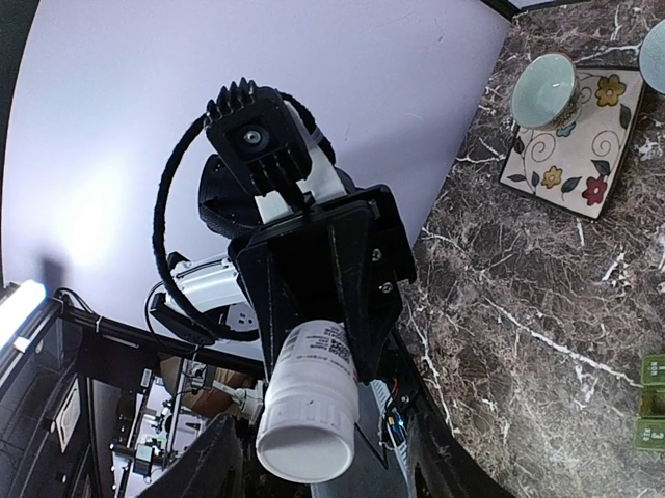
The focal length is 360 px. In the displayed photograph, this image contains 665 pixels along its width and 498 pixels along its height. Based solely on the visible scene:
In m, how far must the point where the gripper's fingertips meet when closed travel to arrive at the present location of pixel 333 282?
0.099

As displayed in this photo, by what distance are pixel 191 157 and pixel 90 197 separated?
24.5 cm

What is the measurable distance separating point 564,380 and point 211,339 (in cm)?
46.0

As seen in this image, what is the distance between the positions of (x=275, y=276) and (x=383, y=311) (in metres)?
0.059

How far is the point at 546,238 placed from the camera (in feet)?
1.336

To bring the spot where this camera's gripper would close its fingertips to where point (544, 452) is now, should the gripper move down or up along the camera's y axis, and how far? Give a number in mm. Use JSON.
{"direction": "down", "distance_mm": 177}

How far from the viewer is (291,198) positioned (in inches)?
7.38

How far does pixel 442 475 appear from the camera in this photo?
66 mm

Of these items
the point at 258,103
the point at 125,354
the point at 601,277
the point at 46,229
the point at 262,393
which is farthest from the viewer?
the point at 262,393

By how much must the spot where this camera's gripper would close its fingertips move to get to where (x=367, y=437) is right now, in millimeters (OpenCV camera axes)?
(90, 327, 555)

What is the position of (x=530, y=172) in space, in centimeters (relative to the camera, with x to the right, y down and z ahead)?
(30.0, -11.2, 44.8)

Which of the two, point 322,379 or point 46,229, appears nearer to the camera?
point 322,379

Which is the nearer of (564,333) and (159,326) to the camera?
(564,333)

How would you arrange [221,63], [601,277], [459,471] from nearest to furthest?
[459,471] < [601,277] < [221,63]

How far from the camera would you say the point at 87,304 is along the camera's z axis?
72.9cm

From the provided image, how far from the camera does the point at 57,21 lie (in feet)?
1.577

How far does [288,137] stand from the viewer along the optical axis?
5.94 inches

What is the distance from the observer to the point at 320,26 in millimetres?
583

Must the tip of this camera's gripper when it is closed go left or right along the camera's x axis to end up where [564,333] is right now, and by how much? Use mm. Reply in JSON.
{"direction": "right", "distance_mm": 280}

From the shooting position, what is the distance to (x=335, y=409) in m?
0.098

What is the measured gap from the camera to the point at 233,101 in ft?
0.456

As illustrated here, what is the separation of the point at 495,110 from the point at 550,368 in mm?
463

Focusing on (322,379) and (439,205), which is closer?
(322,379)

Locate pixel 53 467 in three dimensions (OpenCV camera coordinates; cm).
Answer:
(-352.9, 285.3, 312.3)

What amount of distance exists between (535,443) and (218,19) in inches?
32.34

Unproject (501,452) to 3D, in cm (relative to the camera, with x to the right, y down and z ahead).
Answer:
(22.4, 25.5, 35.9)

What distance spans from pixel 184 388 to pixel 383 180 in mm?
804
